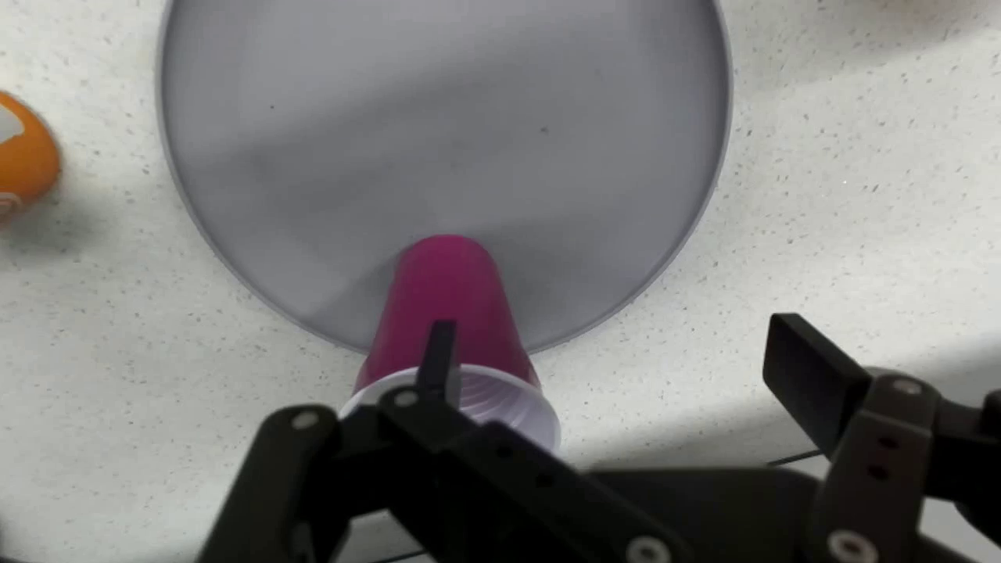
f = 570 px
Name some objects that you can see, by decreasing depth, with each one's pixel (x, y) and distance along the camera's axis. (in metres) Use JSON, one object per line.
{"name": "gray round plate", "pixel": [310, 143], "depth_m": 0.276}
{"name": "magenta plastic cup", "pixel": [453, 277], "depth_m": 0.270}
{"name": "orange bottle", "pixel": [30, 162], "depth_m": 0.248}

